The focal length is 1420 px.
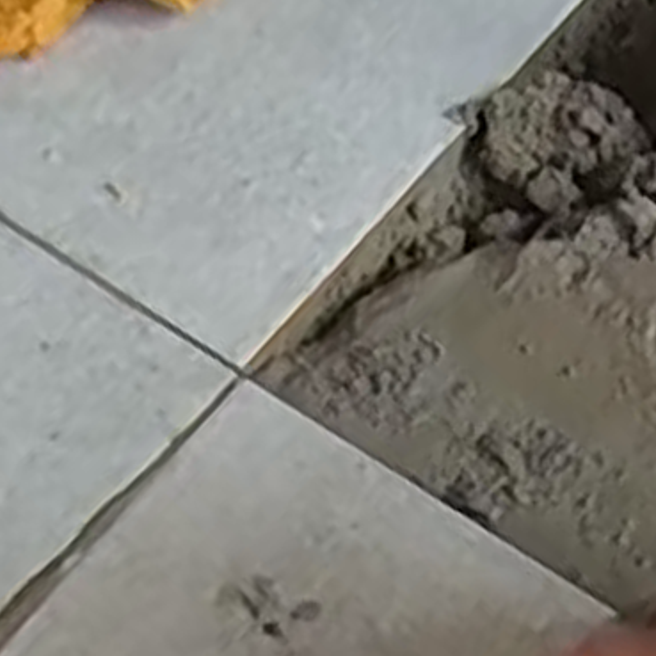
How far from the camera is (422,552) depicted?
1.711ft

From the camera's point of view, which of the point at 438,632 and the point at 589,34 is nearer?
the point at 438,632

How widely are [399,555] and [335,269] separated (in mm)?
138

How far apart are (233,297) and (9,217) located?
11.0 centimetres

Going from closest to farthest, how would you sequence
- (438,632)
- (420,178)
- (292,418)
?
(438,632) → (292,418) → (420,178)

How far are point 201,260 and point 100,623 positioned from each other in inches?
6.32

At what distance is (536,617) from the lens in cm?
50.3

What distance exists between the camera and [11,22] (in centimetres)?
66.5

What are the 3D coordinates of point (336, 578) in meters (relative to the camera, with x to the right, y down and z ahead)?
(0.004, 0.090, 0.518)

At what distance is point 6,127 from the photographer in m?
0.66

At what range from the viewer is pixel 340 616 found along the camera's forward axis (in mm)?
510

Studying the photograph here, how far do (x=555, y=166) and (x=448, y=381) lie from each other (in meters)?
0.13

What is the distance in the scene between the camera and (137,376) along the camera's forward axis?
582 mm

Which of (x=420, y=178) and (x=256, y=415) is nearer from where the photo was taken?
(x=256, y=415)

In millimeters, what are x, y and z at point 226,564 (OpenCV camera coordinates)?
(-36, 86, 526)

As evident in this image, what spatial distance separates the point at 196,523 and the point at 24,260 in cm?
15.2

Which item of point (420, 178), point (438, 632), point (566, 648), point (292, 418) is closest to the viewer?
point (566, 648)

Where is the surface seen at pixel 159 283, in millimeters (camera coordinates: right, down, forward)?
(-70, -19, 605)

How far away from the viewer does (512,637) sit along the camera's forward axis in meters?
0.50

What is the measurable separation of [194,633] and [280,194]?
20.1cm

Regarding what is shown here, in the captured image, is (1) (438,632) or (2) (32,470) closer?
(1) (438,632)

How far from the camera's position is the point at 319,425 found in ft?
1.84

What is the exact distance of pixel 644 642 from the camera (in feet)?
1.20
